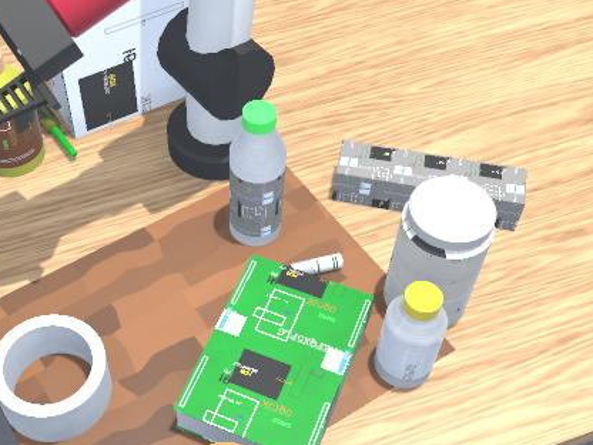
- What's the distance from my viewpoint to the bottle near (257,176)? (Unit: millimeters) Use a full sentence.
- From the lens, the bottle near (257,176) is about 789 millimeters away.
- Which sits in front relative to the camera, pixel (311,278) or pixel (16,82)? Tell me briefly.
- Depth-wise, of pixel (311,278) and pixel (16,82), the nearer is pixel (16,82).
- Which sits in front relative to the camera, the jar near (442,241) or pixel (225,110)? Use a full sentence.
- When the jar near (442,241) and pixel (225,110) are compared by distance to the camera, the closer is the jar near (442,241).
- What distance separates the book near (275,364) from the camera? (Unit: millimeters) Use a full sentence.
- From the lens, the book near (275,364) is about 751 millimeters away.
